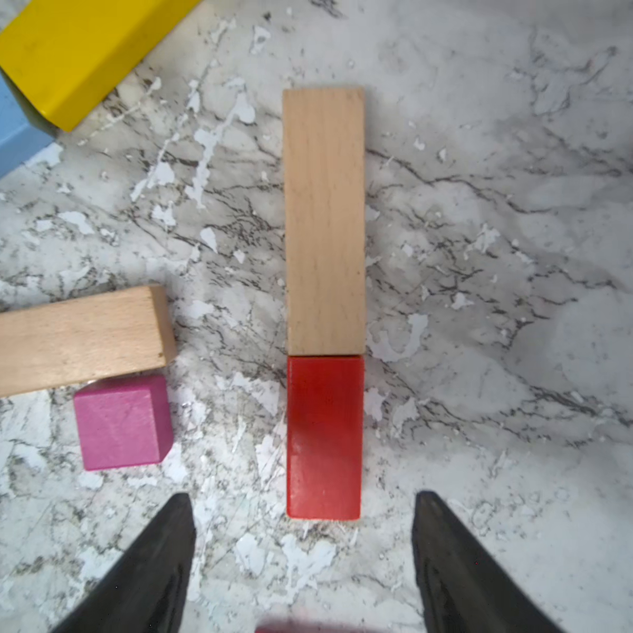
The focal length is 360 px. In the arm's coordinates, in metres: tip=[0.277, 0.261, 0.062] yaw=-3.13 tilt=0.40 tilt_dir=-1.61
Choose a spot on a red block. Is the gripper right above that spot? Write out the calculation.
Red block: at (324, 379)
Spot straight below the gripper: (293, 448)
Error right in the image ≈ 0.011 m
Error up in the image ≈ 0.026 m
Image right, in the arm's axes = (cos(yaw), sin(yaw)) = (cos(-3.13), sin(-3.13)) = (-1.000, -0.012)
Image up, in the arm's axes = (-sin(yaw), cos(yaw)) = (0.012, -1.000)
Move = error right × image right + error up × image up = 0.011 × (-1.000, -0.012) + 0.026 × (0.012, -1.000) = (-0.011, -0.026) m
Goal = tip + move = (0.277, 0.261) + (-0.011, -0.026) = (0.266, 0.235) m
Length of the move = √((-0.011)² + (-0.026)²) = 0.028 m
Lined up (within 0.02 m)? 0.028 ≥ 0.02, so no
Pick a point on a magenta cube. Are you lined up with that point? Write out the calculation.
Magenta cube: at (124, 416)
Spot straight below the gripper: (293, 448)
Error right in the image ≈ -0.065 m
Error up in the image ≈ 0.012 m
Image right, in the arm's axes = (cos(yaw), sin(yaw)) = (cos(-3.13), sin(-3.13)) = (-1.000, -0.012)
Image up, in the arm's axes = (-sin(yaw), cos(yaw)) = (0.012, -1.000)
Move = error right × image right + error up × image up = -0.065 × (-1.000, -0.012) + 0.012 × (0.012, -1.000) = (0.065, -0.011) m
Goal = tip + move = (0.277, 0.261) + (0.065, -0.011) = (0.342, 0.250) m
Length of the move = √(0.065² + (-0.011)²) = 0.066 m
Lined up (within 0.02 m)? 0.066 ≥ 0.02, so no
